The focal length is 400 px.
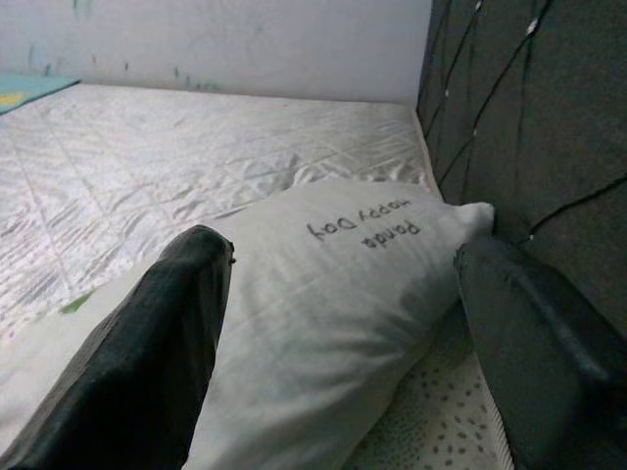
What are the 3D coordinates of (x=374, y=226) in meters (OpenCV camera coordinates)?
(0.068, -0.005, 0.461)

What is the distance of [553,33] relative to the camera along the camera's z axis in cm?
41.2

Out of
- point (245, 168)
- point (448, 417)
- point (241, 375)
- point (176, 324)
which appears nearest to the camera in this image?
point (176, 324)

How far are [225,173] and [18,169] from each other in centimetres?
46.3

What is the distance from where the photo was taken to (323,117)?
3.935 ft

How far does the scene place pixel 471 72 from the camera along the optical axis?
26.62 inches

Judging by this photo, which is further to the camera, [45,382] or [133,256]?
[133,256]

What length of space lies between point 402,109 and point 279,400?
111.9 cm

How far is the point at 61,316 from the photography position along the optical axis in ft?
1.25

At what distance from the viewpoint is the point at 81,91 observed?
4.388 ft

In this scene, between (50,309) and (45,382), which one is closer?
(45,382)

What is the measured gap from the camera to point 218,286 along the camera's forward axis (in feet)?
0.30

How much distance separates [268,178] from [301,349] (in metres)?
0.60

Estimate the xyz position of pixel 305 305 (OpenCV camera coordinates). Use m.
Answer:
(-0.010, 0.068, 0.362)

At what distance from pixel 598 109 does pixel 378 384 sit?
0.30 metres

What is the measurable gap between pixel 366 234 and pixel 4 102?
1.33 m

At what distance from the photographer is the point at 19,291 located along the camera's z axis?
58.5 cm

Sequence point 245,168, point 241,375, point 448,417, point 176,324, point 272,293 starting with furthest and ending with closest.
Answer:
point 245,168 > point 448,417 > point 272,293 > point 241,375 > point 176,324

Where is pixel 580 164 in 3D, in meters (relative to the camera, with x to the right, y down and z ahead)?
(0.227, -0.058, 0.342)

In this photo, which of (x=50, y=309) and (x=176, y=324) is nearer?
(x=176, y=324)

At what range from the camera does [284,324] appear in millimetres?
345

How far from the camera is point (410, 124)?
45.37 inches

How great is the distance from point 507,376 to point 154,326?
67 mm
